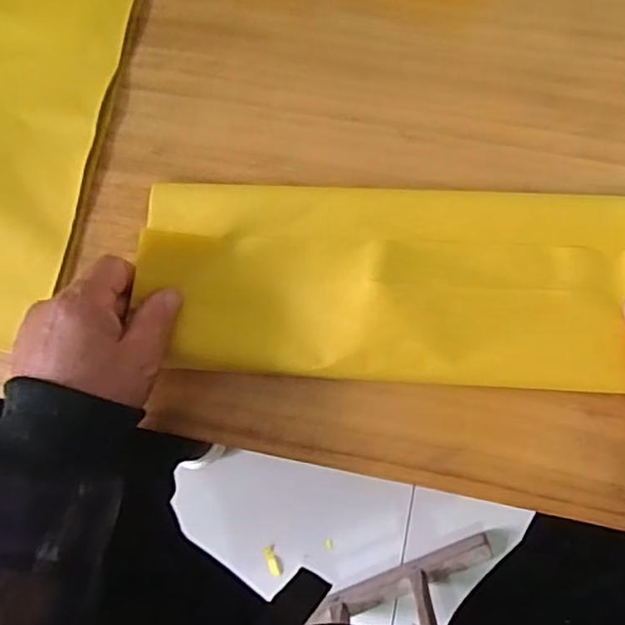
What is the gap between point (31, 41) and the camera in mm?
429

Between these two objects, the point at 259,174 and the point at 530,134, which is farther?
the point at 259,174

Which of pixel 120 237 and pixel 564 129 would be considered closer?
pixel 564 129

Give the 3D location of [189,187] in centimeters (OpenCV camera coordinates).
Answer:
(-7.5, -8.1, 40.3)

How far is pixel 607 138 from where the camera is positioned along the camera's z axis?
345 millimetres

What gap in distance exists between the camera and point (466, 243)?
0.349 m

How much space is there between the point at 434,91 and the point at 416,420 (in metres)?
0.213

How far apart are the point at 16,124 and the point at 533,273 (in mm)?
348

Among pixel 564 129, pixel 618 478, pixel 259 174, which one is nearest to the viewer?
pixel 618 478

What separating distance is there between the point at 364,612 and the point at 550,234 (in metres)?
0.611

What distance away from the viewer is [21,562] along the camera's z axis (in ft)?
0.986

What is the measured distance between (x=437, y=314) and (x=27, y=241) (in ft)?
0.869

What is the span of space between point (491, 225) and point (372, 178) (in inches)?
3.31

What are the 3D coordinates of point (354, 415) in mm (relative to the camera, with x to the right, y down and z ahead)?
(28, 62, 361)

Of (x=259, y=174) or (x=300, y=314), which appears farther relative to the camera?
(x=259, y=174)

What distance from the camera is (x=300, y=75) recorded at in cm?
40.1

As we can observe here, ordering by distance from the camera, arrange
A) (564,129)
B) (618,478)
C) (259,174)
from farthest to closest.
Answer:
(259,174)
(564,129)
(618,478)

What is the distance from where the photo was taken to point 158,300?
1.197 ft

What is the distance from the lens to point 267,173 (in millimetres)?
398

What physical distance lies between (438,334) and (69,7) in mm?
330

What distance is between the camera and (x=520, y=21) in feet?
1.221

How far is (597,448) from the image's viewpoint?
32.6 centimetres

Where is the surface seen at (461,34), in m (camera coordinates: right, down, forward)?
(0.101, -0.186, 0.383)
